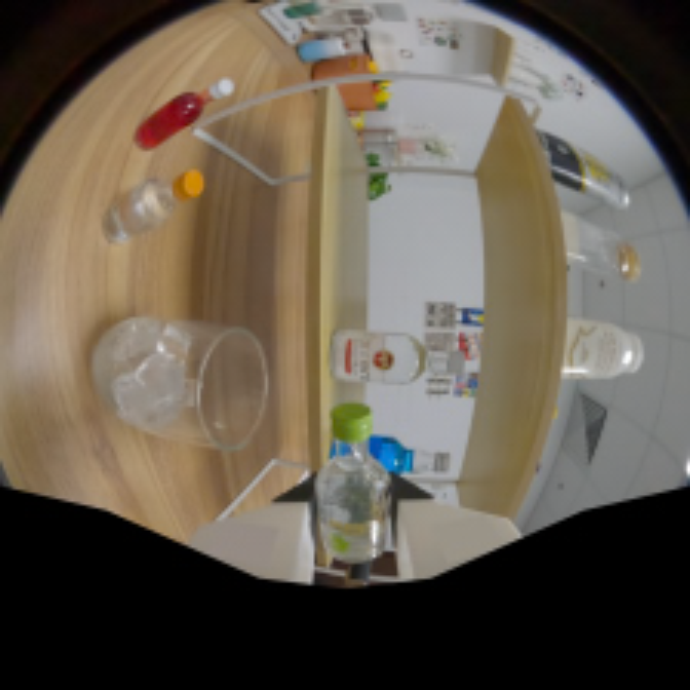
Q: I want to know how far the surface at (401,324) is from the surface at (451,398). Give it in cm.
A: 69.6 cm.
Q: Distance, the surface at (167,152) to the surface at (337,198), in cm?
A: 18.4 cm.
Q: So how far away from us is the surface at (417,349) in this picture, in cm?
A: 18.6 cm.
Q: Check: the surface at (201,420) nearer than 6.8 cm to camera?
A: No.
